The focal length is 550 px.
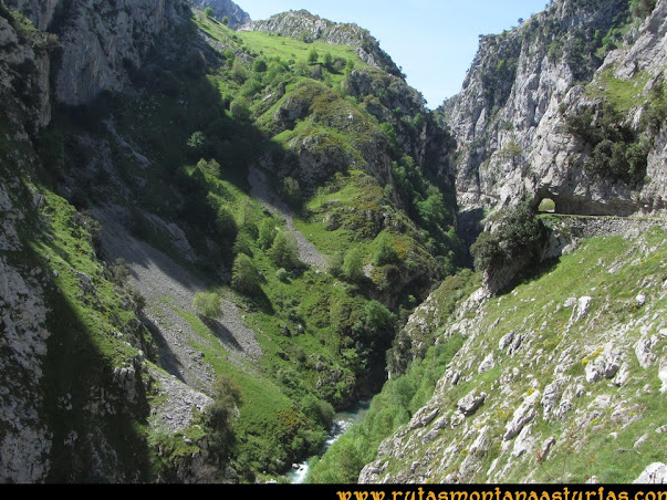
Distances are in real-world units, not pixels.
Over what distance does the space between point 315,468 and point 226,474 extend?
10355 mm

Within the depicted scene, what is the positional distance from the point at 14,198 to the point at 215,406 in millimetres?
34054

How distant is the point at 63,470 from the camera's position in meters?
49.8

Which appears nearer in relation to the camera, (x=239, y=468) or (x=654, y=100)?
(x=654, y=100)

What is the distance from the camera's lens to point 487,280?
179 feet

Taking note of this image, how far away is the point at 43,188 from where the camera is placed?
7905 cm

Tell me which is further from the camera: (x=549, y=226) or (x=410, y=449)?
(x=549, y=226)

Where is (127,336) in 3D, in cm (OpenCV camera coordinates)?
(-2455, 1036, 6587)

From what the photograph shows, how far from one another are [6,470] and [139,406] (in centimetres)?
1564

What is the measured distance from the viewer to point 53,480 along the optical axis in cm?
4844

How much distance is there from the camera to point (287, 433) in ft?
251

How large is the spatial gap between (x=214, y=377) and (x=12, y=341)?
105 feet

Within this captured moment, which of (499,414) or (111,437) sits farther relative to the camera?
(111,437)

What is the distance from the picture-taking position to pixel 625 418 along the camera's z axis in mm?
21450

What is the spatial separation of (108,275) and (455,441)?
58.0 m

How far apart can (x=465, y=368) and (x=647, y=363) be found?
73.0 ft

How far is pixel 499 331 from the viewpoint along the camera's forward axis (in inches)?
1727

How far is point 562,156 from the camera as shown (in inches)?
2181

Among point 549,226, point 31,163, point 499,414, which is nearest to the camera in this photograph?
point 499,414

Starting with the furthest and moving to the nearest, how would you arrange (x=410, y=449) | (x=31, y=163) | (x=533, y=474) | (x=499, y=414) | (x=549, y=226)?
(x=31, y=163), (x=549, y=226), (x=410, y=449), (x=499, y=414), (x=533, y=474)

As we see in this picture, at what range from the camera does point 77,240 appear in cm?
7600

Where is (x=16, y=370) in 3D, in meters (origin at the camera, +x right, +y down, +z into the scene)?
(-28.77, 10.87, 49.97)

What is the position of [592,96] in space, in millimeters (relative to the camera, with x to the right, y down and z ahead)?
(26264, -15548, 56248)
